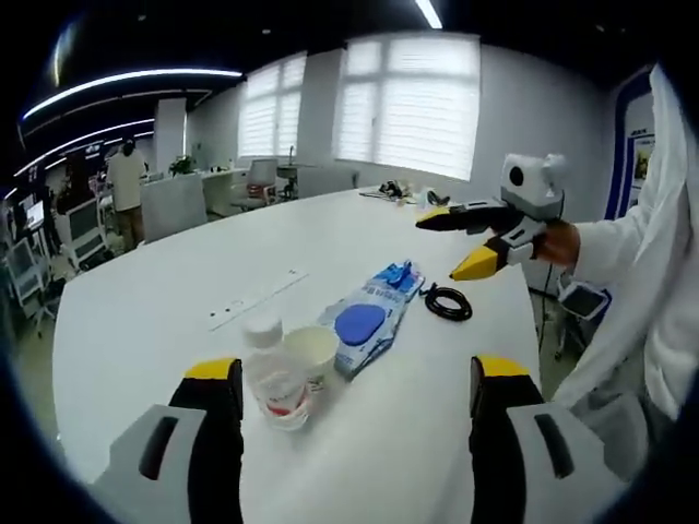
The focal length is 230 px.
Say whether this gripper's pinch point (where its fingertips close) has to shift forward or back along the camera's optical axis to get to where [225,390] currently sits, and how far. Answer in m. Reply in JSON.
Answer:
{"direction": "back", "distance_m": 0.055}

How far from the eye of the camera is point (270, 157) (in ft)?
11.05

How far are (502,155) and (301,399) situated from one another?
97.07 inches

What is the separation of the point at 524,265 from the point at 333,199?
206.9 cm

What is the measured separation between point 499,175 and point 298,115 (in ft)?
9.03

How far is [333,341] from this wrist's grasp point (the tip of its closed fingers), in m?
0.16

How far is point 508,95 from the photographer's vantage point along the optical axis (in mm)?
1470

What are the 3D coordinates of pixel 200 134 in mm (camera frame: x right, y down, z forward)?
(-4118, -3291, 4359)

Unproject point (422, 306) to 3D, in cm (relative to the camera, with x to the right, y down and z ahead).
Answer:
(14.4, 10.2, 48.5)

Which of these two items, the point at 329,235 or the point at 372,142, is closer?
the point at 329,235

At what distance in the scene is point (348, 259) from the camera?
657 mm

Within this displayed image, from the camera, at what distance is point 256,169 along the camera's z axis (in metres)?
2.79

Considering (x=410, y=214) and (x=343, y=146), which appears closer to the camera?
(x=410, y=214)

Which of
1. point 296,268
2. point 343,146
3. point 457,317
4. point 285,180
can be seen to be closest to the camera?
point 457,317

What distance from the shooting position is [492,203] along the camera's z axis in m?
0.26

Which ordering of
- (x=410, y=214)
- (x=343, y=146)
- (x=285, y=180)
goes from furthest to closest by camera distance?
(x=285, y=180)
(x=343, y=146)
(x=410, y=214)

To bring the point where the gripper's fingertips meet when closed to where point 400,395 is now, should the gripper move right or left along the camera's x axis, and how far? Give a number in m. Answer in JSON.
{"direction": "right", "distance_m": 0.065}

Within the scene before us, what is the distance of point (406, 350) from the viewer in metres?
0.37

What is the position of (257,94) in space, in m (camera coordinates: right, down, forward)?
(-1.806, -3.002, 3.095)

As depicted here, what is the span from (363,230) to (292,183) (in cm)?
238.2

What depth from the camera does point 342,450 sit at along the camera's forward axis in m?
0.20

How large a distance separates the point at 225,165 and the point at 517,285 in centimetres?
389.3

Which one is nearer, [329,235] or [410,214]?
[329,235]

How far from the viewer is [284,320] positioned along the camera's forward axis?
15.99 inches

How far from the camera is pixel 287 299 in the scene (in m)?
0.46

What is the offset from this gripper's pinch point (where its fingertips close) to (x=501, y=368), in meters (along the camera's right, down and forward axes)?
(0.071, 0.001, -0.041)

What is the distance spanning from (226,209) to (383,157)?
7.891 ft
